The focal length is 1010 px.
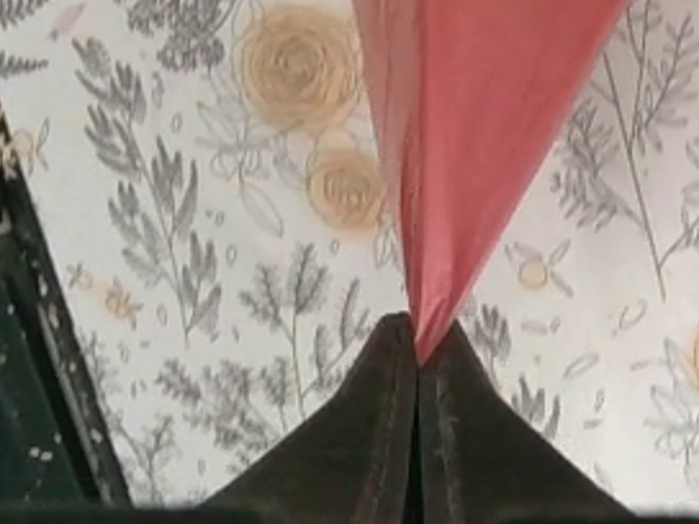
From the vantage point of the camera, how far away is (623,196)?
30.2 cm

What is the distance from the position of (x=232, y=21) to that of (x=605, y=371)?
163 millimetres

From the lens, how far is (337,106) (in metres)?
0.316

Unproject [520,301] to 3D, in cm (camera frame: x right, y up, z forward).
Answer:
(5.5, -1.3, 32.4)

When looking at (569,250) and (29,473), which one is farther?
(29,473)

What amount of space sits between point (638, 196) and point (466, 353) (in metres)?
0.194

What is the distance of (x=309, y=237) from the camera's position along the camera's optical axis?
33.6 cm

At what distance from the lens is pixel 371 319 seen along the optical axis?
1.118 ft

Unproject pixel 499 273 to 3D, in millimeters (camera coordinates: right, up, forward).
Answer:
(49, -3, 323)

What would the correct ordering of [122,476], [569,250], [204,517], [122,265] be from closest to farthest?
[204,517] < [569,250] < [122,265] < [122,476]

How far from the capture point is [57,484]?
407 mm

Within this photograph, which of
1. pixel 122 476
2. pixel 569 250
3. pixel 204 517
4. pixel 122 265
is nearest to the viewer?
pixel 204 517

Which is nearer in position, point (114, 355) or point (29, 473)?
point (114, 355)

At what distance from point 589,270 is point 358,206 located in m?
0.076

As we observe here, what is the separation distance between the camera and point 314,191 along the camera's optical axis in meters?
0.329

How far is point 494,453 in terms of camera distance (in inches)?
3.61

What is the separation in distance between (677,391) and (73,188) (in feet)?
0.699

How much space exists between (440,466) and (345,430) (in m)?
0.012

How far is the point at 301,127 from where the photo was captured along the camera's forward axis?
1.058ft

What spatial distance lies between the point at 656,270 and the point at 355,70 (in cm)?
11.2

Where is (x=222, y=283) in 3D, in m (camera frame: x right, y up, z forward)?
(-0.043, -0.007, 0.351)

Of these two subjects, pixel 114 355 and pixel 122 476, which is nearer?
pixel 114 355

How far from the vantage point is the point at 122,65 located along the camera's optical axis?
332 mm
